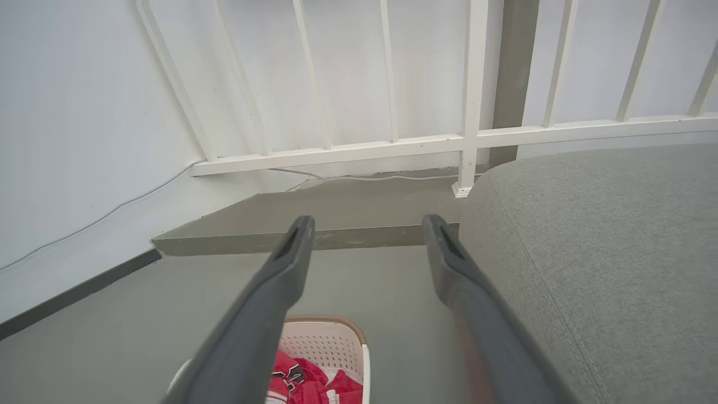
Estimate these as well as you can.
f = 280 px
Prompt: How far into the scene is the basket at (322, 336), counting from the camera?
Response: Approx. 48.5 cm.

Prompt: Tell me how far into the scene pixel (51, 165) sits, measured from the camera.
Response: Approx. 67.0 cm.

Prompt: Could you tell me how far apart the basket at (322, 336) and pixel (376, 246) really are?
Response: Approx. 34.6 cm.

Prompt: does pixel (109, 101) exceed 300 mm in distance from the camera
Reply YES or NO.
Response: YES.

